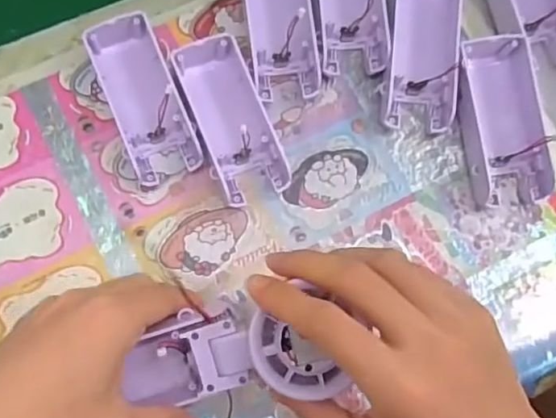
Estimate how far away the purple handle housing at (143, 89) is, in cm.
37.8
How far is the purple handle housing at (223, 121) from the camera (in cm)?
37.8
